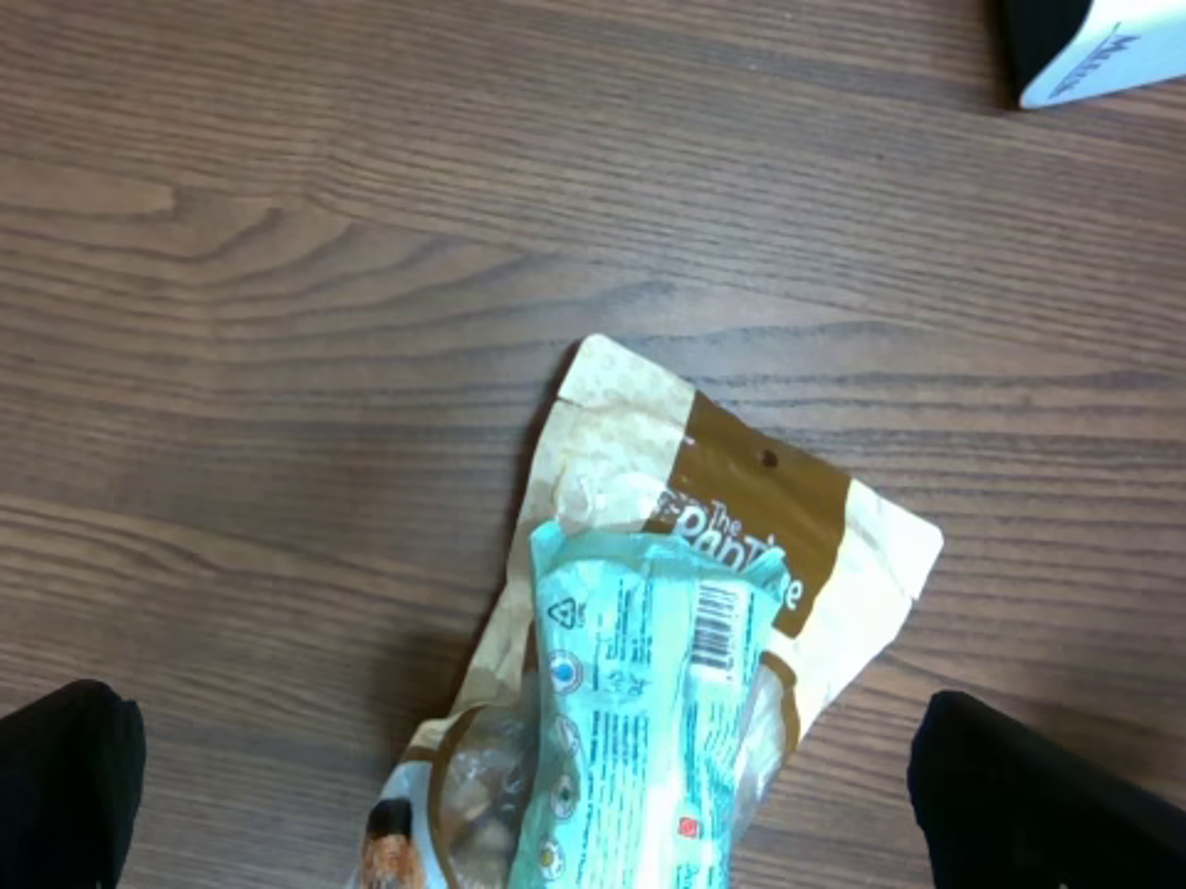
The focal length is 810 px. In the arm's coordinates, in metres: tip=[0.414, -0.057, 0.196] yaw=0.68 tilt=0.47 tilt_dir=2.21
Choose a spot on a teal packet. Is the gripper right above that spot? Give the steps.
Teal packet: at (653, 618)
Where the gripper would land: (499, 546)
Error right in the picture ~ 0.046 m
Error up in the picture ~ -0.016 m
Picture right, in the arm's axes = (cos(yaw), sin(yaw)) = (cos(0.68), sin(0.68)) = (0.778, 0.629)
Picture up, in the arm's axes = (-sin(yaw), cos(yaw)) = (-0.629, 0.778)
Move = error right * picture right + error up * picture up = 0.046 * (0.778, 0.629) + (-0.016) * (-0.629, 0.778) = (0.046, 0.016) m
Target = tip + move = (0.414, -0.057) + (0.046, 0.016) = (0.460, -0.041) m
Distance to move = sqrt(0.046**2 + 0.016**2) = 0.049 m
Lined up (within 0.02 m)? 0.049 >= 0.02, so no
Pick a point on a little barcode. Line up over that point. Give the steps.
Little barcode: at (720, 601)
Where the gripper would land: (499, 546)
Error right in the picture ~ 0.066 m
Error up in the picture ~ -0.010 m
Picture right, in the arm's axes = (cos(yaw), sin(yaw)) = (cos(0.68), sin(0.68)) = (0.778, 0.629)
Picture up, in the arm's axes = (-sin(yaw), cos(yaw)) = (-0.629, 0.778)
Move = error right * picture right + error up * picture up = 0.066 * (0.778, 0.629) + (-0.010) * (-0.629, 0.778) = (0.058, 0.034) m
Target = tip + move = (0.414, -0.057) + (0.058, 0.034) = (0.472, -0.023) m
Distance to move = sqrt(0.058**2 + 0.034**2) = 0.067 m
Lined up before moving (within 0.02 m)? 0.067 >= 0.02, so no
